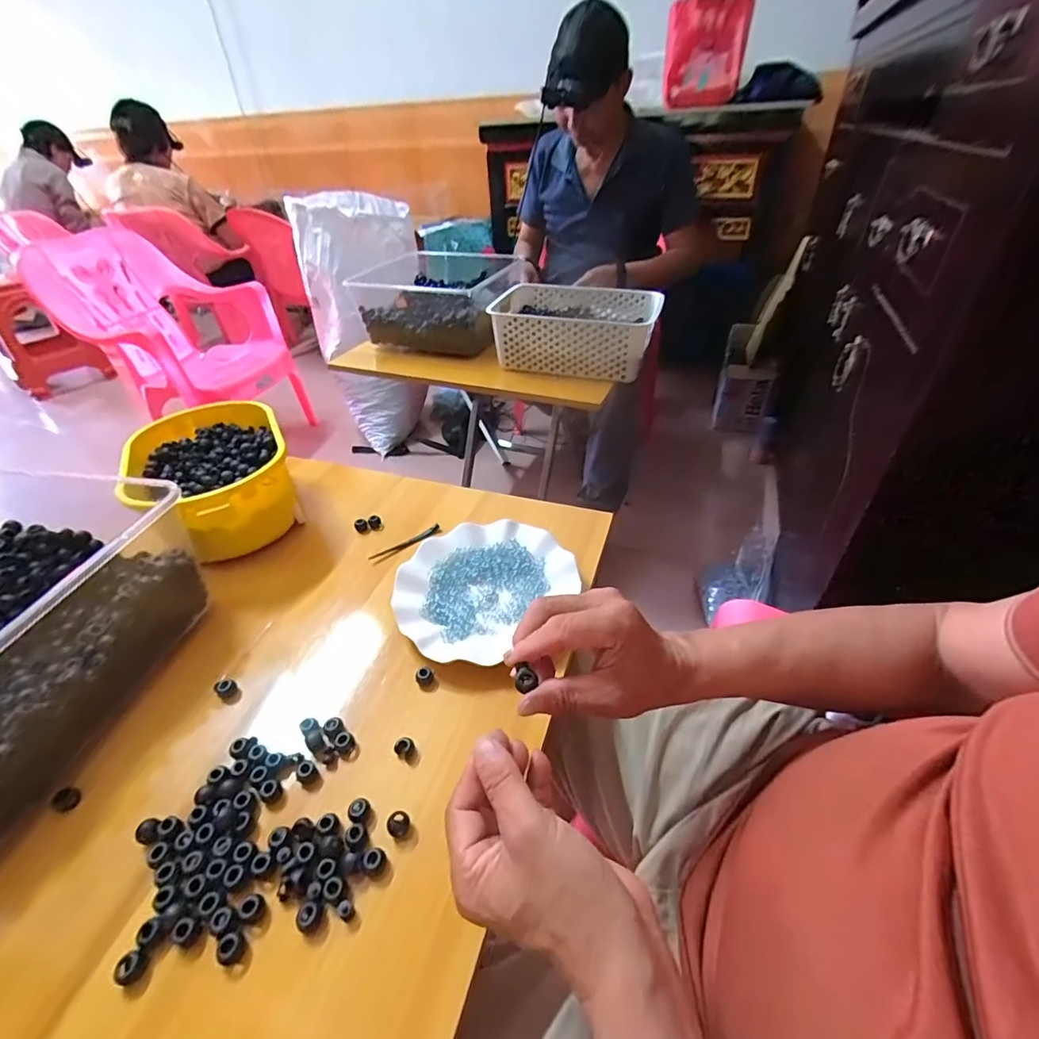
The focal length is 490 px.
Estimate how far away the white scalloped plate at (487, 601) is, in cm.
50.5
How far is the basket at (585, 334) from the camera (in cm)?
97.3
